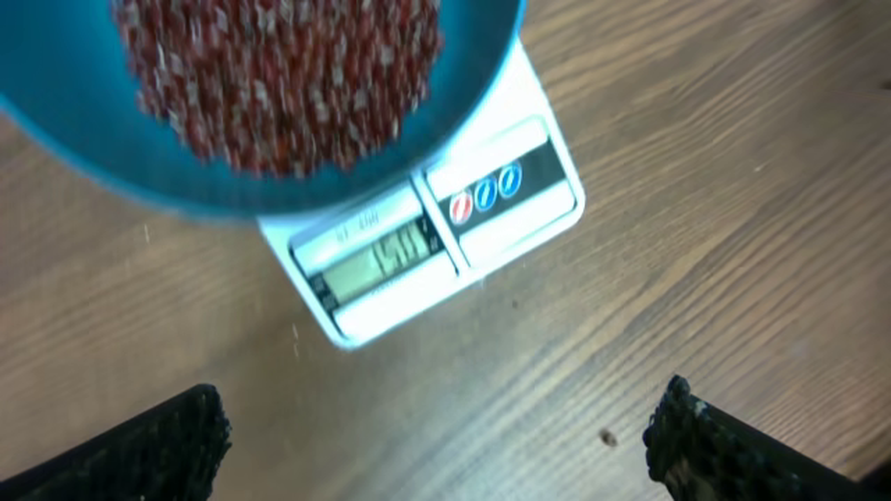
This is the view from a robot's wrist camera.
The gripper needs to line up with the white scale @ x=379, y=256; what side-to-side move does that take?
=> 1.3 inches left.
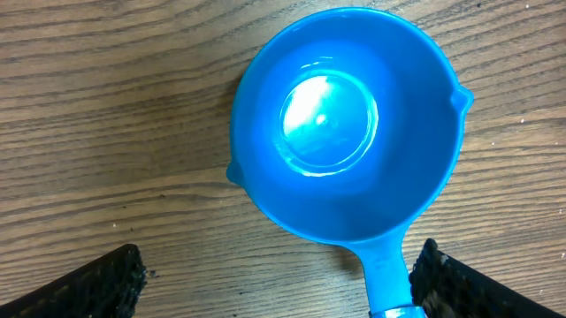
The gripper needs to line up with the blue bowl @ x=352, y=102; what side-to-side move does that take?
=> 1.4 inches right.
